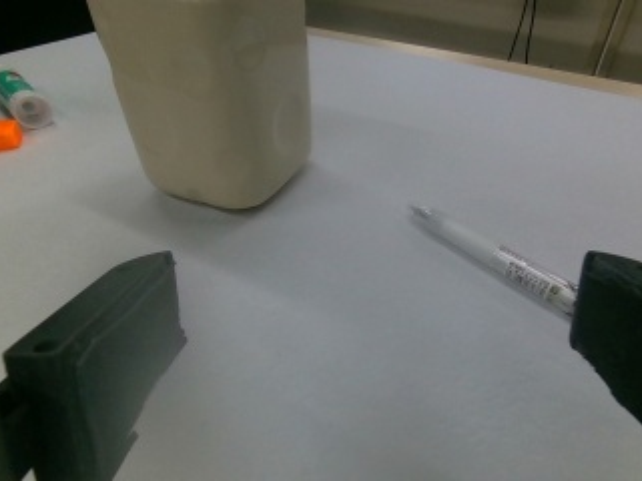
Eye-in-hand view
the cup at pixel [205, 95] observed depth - 187 mm.
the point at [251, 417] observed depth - 147 mm.
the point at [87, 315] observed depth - 67 mm.
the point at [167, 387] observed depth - 157 mm.
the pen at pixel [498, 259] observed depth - 192 mm.
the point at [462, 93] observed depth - 357 mm.
